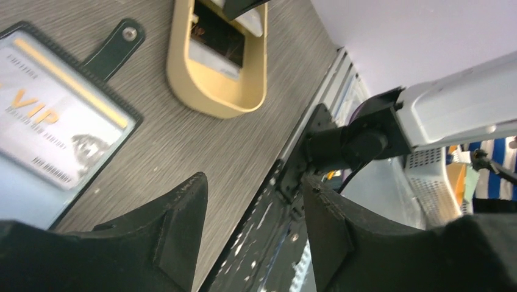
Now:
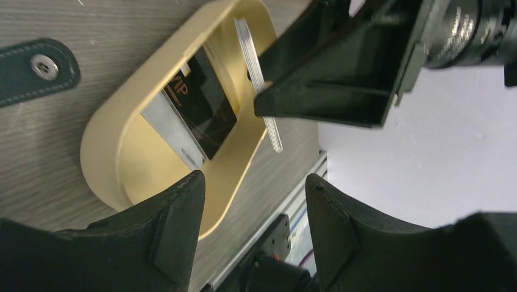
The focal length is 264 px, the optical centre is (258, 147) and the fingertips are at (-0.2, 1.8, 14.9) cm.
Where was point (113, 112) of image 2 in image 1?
[175, 62]
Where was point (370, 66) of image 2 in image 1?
out of view
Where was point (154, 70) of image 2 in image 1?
[179, 27]
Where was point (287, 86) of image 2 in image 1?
out of view
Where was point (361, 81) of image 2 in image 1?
out of view
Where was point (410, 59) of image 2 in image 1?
out of view
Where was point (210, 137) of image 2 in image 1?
[233, 54]
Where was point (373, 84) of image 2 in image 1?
out of view
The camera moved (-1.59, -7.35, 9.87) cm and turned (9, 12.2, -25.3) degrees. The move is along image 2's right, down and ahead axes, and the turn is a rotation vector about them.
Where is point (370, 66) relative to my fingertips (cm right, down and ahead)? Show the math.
In image 1: out of view, so can't triangulate
Depth by eye: about 15.5 cm
Right of the camera = (x - centre x) * depth / focal length = (370 - 258) * 15.5 / 264 = 6.6 cm
Down from the camera = (y - centre y) * depth / focal length = (66 - 147) * 15.5 / 264 = -4.8 cm
Offset = (right, down, depth) - fingertips = (6.6, -4.8, 15.5) - (-0.2, 1.8, 14.9) = (6.8, -6.6, 0.6) cm
Between the fingers? no
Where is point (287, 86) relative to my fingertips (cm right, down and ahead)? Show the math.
In image 1: out of view, so can't triangulate
Depth by eye: about 15.9 cm
Right of the camera = (x - centre x) * depth / focal length = (287 - 258) * 15.9 / 264 = 1.7 cm
Down from the camera = (y - centre y) * depth / focal length = (86 - 147) * 15.9 / 264 = -3.7 cm
Offset = (right, down, depth) - fingertips = (1.7, -3.7, 15.9) - (-0.2, 1.8, 14.9) = (1.9, -5.5, 1.0) cm
Between the fingers? no
